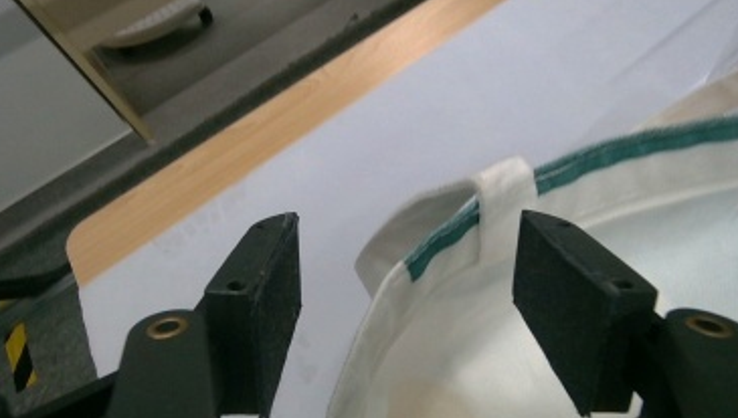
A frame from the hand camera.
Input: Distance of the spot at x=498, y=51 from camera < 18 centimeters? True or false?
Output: false
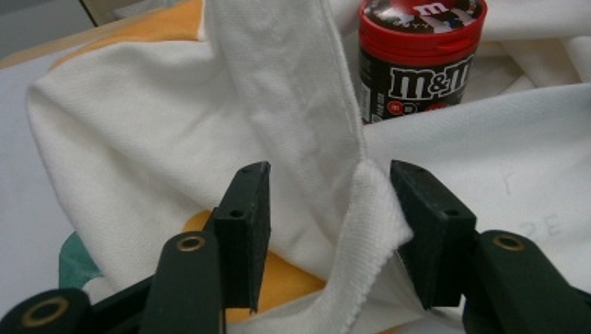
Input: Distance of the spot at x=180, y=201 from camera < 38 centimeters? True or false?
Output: true
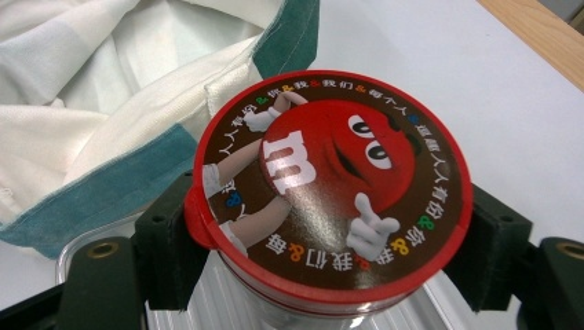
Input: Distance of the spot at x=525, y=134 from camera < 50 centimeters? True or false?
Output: true
